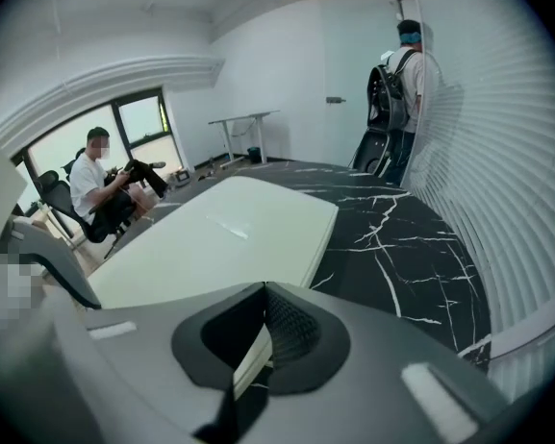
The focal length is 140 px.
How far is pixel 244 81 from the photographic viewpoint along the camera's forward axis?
1743mm

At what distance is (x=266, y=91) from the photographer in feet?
5.646

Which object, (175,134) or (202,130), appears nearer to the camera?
(175,134)

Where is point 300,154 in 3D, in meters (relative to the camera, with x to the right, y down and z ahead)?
(0.363, -1.034, 2.096)

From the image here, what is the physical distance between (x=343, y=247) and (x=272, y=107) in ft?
7.915

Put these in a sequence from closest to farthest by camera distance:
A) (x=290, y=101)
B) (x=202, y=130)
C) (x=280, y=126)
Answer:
(x=290, y=101), (x=280, y=126), (x=202, y=130)

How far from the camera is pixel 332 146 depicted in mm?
1630

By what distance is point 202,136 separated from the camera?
2.418 m

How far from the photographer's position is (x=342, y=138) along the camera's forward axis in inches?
59.35

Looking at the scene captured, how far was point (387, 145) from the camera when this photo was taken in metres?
0.751

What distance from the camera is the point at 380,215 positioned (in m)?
0.256

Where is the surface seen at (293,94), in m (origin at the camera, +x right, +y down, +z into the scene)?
(0.249, -1.717, 1.577)

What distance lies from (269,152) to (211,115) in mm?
1499

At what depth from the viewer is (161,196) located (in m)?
1.702

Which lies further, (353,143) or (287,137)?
(287,137)

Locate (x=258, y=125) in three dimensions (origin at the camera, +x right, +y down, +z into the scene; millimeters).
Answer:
(-235, -1245, 1647)

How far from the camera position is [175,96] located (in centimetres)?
164.5

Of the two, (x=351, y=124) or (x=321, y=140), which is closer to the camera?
(x=351, y=124)

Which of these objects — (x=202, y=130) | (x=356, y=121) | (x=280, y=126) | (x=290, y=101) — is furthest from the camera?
(x=202, y=130)

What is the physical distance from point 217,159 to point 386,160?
3112 millimetres

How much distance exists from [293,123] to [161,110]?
2418 millimetres

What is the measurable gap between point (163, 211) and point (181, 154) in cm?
284.6

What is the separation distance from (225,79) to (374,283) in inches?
130.22
